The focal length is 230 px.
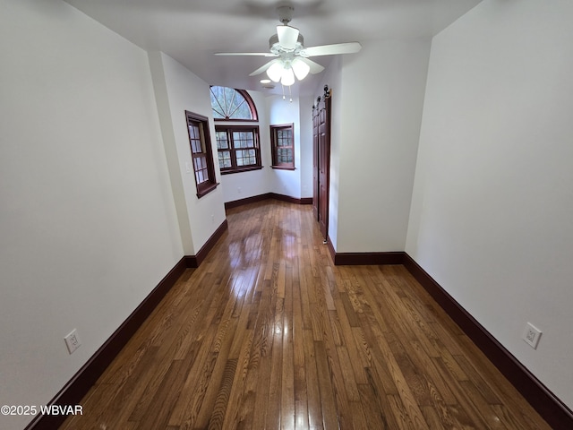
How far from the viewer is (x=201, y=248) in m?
3.07

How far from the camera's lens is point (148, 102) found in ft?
7.31

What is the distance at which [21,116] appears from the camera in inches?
45.7

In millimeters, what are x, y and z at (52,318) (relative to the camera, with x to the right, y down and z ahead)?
(-1299, 574, 1262)

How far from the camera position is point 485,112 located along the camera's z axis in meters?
1.54

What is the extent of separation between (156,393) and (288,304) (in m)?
1.15

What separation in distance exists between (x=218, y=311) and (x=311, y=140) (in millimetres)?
4214

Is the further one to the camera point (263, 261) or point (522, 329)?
point (263, 261)

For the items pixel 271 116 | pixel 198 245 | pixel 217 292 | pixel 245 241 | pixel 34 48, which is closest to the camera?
pixel 34 48

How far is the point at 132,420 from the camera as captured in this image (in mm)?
1274

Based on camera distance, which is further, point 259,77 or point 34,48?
point 259,77

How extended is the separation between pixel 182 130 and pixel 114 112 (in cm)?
88

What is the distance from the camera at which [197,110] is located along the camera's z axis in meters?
3.14

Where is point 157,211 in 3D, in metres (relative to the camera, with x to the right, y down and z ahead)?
(-1.32, -0.03, 2.31)

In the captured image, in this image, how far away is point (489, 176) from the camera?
1536 millimetres

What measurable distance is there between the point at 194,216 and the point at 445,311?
2853mm

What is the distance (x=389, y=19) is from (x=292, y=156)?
152 inches

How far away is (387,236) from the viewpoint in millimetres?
2713

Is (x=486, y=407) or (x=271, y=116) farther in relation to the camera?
(x=271, y=116)

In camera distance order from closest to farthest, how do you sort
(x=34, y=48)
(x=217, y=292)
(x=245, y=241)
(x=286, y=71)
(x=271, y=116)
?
(x=34, y=48)
(x=286, y=71)
(x=217, y=292)
(x=245, y=241)
(x=271, y=116)

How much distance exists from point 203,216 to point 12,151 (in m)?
2.15

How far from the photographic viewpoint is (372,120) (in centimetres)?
232

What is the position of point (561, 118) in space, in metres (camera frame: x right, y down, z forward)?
(1.36, -0.48, 1.13)
